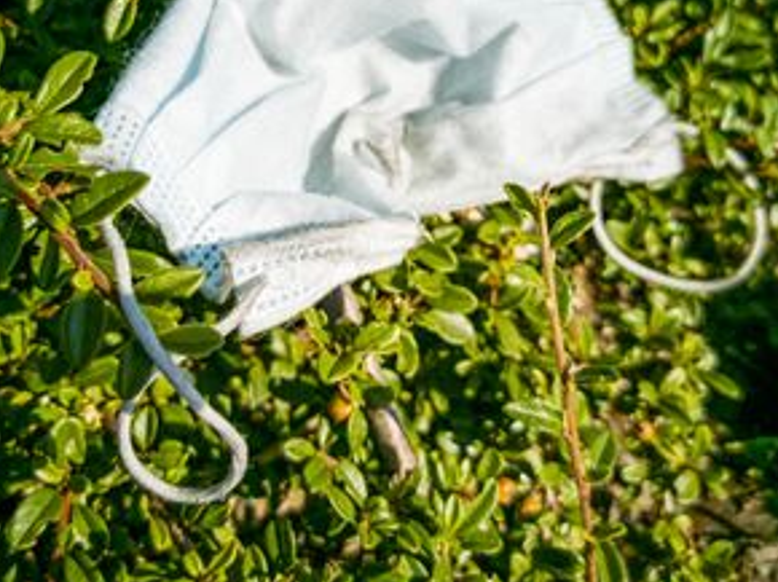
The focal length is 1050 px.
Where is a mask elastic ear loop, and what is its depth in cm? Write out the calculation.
Position in the image: (178, 387)
Edges: (105, 221), (205, 502)
Span in pixels = √((205 - 105)² + (502 - 221)²) = 298 px
True span ≈ 6.9 cm
Depth = focal length · true span / span in pixels = 1050 · 6.9 / 298 = 24.3 cm
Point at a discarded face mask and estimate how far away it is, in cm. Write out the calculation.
Position in the image: (363, 113)
Edges: (105, 226), (610, 12)
Span in pixels = √((610 - 105)² + (226 - 12)²) = 548 px
True span ≈ 17.0 cm
Depth = focal length · true span / span in pixels = 1050 · 17.0 / 548 = 32.6 cm
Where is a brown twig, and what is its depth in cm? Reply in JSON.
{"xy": [572, 417], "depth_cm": 29.8}
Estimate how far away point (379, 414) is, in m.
0.318
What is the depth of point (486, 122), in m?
0.326
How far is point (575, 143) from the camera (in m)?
0.344
